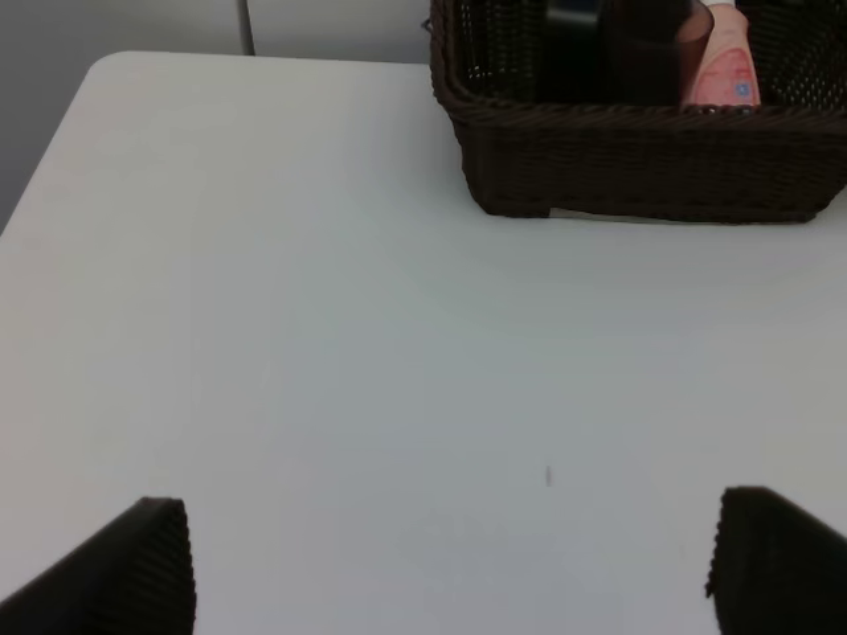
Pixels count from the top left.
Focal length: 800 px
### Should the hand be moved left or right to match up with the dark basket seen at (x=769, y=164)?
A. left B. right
B. right

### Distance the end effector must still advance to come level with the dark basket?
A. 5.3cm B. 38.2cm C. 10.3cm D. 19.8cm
B. 38.2cm

